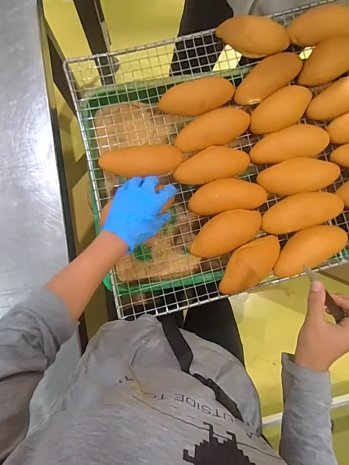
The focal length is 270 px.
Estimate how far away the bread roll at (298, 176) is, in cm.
52.4
